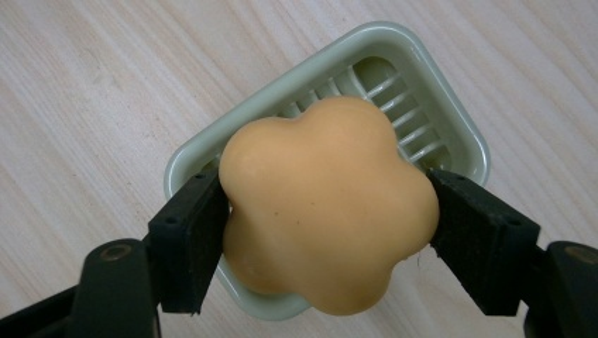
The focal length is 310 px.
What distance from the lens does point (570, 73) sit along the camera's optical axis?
156 millimetres

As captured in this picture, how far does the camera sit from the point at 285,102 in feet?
0.427

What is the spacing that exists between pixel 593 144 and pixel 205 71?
0.666 ft

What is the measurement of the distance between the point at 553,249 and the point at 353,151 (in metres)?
0.047

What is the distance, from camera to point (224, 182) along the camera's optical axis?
8.1 cm

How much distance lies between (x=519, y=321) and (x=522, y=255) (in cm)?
13.1

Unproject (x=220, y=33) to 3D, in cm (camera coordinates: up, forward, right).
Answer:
(6.9, 15.6, -4.0)

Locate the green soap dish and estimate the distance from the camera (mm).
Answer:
(463, 138), 124 mm

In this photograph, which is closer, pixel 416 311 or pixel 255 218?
pixel 255 218

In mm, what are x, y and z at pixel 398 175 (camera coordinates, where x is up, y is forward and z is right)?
(-2, 80, 26)

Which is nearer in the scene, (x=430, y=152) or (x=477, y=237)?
(x=477, y=237)

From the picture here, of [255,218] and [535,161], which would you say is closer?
[255,218]

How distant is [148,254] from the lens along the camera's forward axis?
0.067m

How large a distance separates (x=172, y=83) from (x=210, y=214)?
0.104 m

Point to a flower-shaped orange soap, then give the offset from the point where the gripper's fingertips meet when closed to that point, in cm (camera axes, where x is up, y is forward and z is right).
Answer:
(325,211), offset (-0.4, -3.7, -0.2)

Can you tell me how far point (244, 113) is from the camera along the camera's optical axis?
0.409 ft

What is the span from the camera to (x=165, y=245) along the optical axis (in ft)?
0.218

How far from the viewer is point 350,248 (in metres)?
0.075

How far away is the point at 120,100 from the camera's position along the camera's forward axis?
15.7 cm
